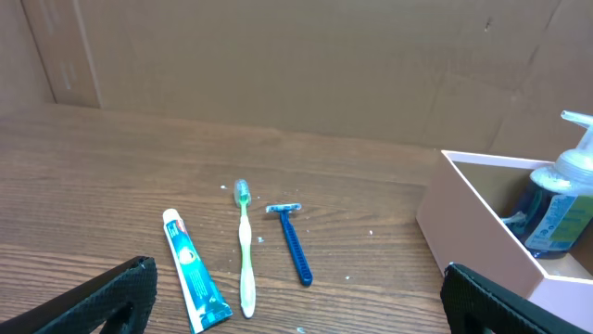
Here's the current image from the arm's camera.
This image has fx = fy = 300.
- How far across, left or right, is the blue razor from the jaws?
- Left 0.017 metres.
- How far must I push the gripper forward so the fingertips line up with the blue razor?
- Roughly 0.240 metres.
